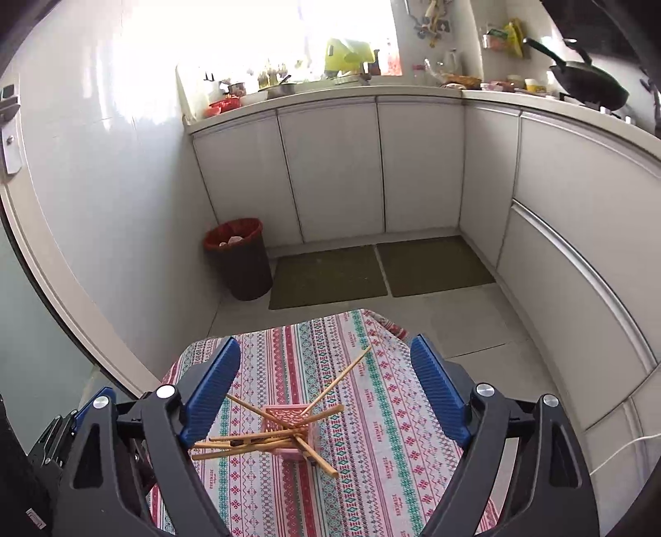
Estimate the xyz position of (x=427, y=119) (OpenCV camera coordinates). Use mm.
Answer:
(422, -642, 867)

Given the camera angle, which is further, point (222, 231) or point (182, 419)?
point (222, 231)

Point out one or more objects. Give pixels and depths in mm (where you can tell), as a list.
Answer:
- red liner (251, 228)
- striped tablecloth (372, 455): 338 mm
- small pink basket (291, 430)

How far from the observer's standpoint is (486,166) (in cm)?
80.4

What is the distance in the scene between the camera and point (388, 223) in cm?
118.5

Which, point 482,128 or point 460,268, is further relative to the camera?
point 460,268

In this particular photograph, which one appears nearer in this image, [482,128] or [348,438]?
[348,438]

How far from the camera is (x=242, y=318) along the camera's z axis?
3.328 feet

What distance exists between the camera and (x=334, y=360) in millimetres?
502

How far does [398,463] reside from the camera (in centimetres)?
31.6

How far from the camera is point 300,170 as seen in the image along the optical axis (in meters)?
1.016

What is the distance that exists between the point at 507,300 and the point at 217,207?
136.2 centimetres

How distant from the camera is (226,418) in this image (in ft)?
1.373

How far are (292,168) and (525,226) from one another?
36.47 inches

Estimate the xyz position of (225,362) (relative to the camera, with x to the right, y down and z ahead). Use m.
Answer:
(-0.042, 0.038, 0.097)

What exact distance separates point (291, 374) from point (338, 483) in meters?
0.241

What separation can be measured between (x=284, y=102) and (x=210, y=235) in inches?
25.04

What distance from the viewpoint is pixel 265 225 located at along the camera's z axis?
1.177m
